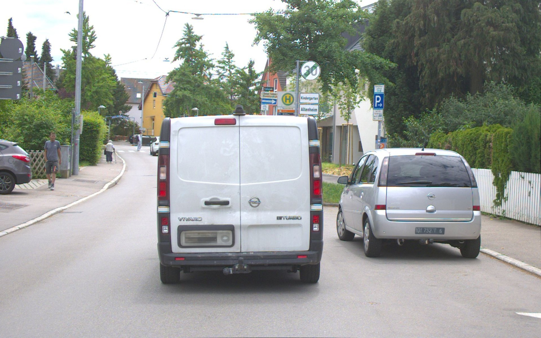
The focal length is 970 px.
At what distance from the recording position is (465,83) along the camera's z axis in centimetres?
3326

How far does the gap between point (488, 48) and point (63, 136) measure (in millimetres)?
14853

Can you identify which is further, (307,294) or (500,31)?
(500,31)

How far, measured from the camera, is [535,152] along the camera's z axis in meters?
19.5

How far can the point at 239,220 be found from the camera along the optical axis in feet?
33.1

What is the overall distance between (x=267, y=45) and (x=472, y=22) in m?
7.53

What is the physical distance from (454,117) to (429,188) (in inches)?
678

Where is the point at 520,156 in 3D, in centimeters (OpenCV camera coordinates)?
(539, -20, 2065)

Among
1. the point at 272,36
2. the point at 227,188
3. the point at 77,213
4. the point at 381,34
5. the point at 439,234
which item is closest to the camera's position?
the point at 227,188

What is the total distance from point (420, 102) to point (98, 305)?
25.9 m

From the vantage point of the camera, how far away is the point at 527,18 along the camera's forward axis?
31.4m

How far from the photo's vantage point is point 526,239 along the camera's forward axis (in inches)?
661

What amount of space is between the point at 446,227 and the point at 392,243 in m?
0.95

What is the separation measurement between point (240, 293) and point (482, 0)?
23.3 m

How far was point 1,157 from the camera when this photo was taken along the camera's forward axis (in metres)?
29.4

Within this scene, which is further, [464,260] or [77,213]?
[77,213]

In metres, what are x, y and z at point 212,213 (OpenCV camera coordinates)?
(-0.59, 0.49, 10.09)

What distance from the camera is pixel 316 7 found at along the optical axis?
2883 centimetres

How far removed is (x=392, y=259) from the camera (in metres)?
14.1

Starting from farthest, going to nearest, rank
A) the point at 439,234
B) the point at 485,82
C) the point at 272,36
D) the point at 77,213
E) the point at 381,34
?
the point at 381,34
the point at 485,82
the point at 272,36
the point at 77,213
the point at 439,234

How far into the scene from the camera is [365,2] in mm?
30894

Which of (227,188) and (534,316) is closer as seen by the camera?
(534,316)

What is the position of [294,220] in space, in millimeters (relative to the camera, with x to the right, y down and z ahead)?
(264, 573, 10127)
